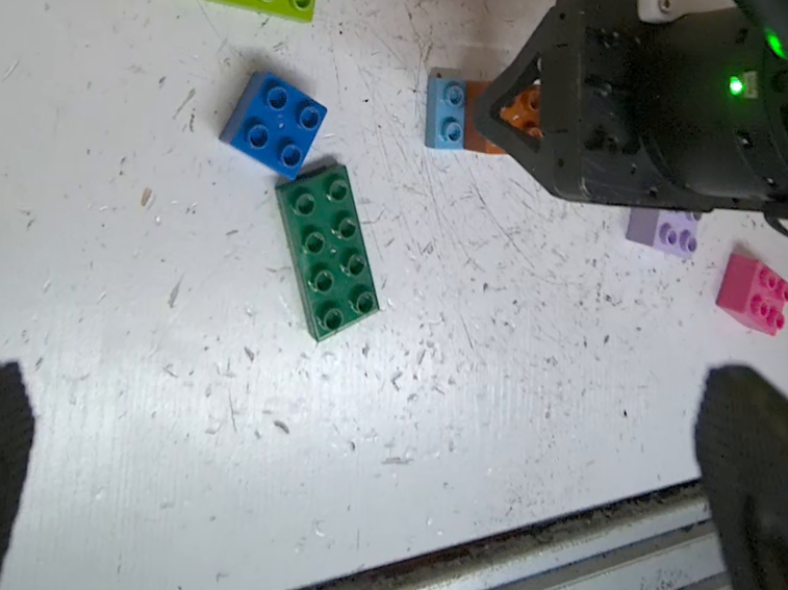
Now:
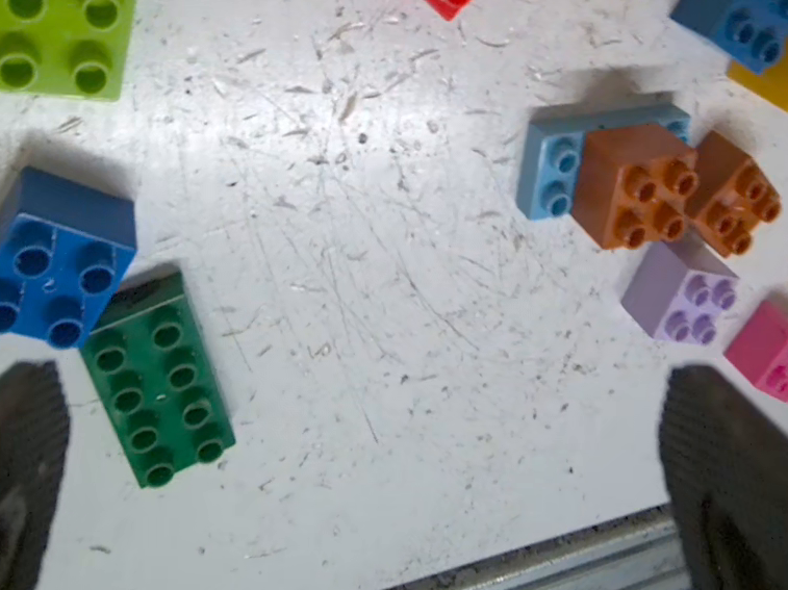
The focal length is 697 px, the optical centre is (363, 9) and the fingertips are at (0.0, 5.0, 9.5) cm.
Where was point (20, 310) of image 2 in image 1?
[268, 134]
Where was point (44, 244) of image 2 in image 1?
[283, 88]
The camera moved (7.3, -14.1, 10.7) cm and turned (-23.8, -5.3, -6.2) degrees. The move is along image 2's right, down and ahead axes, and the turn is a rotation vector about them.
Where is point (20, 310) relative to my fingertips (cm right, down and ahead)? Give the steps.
In image 1: (268, 134)
Lens distortion: small
Corrected for the turn = (268, 134) rotated by (23.8, 5.3, 6.2) degrees = (336, -167)
Parallax in y = -167 - 310 = -477 px
Pixels from centre = -167 - 9 = -176 px
Depth = (focal length * move down - pixels from centre * move ahead) / parallax = (697 * (-14.1) - (-176) * 10.7) / (-477) = (-9827.7 - (-1883.2)) / (-477) = -7944.5 / (-477) = 16.7 cm
Right of the camera ≈ -8.2 cm
Down from the camera ≈ 6.8 cm
Offset = (right, down, depth) - fingertips = (-8.2, 6.8, 16.7) - (0.0, 5.0, 9.5) = (-8.2, 1.8, 7.2) cm
Would closing now pinch that exact spot? no
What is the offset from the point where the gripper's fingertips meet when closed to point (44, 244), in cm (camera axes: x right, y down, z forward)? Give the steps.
In image 1: (283, 88)
Lens distortion: small
Corrected for the turn = (283, 88) rotated by (23.8, 5.3, 6.2) degrees = (355, -214)
Parallax in y = -214 - 244 = -458 px
Pixels from centre = -214 - 9 = -223 px
Depth = (focal length * move down - pixels from centre * move ahead) / parallax = (697 * (-14.1) - (-223) * 10.7) / (-458) = (-9827.7 - (-2386.1)) / (-458) = -7441.6 / (-458) = 16.2 cm
Right of the camera ≈ -7.4 cm
Down from the camera ≈ 5.1 cm
Offset = (right, down, depth) - fingertips = (-7.4, 5.1, 16.2) - (0.0, 5.0, 9.5) = (-7.4, 0.1, 6.7) cm
Would closing now pinch that exact spot? no
